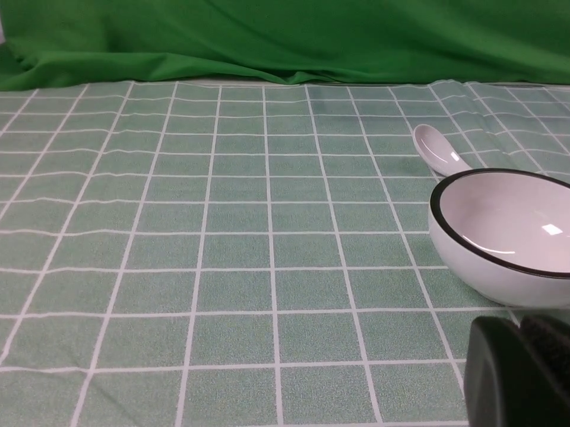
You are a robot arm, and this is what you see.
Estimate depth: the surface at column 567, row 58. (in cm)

Close to 64.2 cm.

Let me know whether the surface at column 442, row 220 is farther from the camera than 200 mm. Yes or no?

Yes.

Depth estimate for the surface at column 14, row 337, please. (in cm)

Estimated at 30.2 cm.

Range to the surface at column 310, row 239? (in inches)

Around 15.1 in.

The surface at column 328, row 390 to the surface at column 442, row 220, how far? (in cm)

That's roughly 11.8 cm.

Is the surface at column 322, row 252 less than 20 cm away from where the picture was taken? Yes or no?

No.

